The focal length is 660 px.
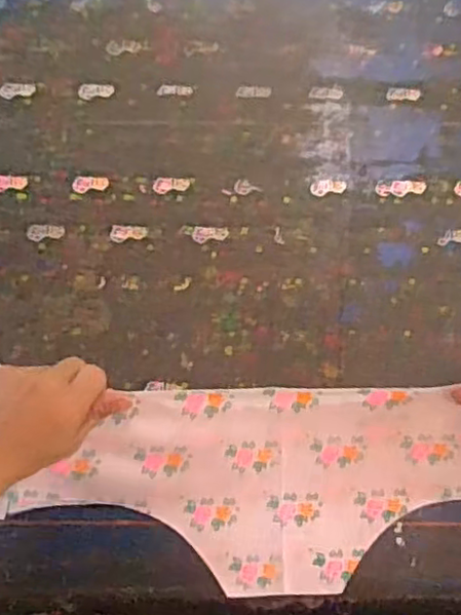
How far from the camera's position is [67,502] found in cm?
55.6

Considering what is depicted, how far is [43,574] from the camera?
0.540m

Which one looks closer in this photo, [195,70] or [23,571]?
[23,571]

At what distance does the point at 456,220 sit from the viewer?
648 millimetres

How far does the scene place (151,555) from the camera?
0.575 metres

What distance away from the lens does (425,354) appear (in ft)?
1.958

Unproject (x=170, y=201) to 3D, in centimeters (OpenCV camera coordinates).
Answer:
(-5.4, -9.0, 67.1)

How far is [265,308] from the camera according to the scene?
621 millimetres

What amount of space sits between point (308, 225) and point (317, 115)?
117 millimetres

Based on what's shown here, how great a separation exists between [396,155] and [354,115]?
58mm

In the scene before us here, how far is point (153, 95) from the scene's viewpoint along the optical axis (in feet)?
2.366

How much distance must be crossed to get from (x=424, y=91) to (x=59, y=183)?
367mm

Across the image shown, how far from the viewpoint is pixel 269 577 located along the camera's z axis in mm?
524

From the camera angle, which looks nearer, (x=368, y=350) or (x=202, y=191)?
(x=368, y=350)

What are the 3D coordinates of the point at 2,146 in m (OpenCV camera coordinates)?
(-0.217, -0.143, 0.709)

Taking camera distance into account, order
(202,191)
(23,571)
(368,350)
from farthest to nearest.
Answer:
(202,191), (368,350), (23,571)

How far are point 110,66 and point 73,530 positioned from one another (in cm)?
46.0

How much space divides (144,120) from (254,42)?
0.139m

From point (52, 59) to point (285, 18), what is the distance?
23.7 cm

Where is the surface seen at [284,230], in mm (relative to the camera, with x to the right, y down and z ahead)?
(53, -64, 652)

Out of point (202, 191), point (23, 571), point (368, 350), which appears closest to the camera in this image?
point (23, 571)

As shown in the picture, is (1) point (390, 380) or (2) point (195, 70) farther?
(2) point (195, 70)

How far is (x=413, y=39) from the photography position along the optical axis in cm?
73.4
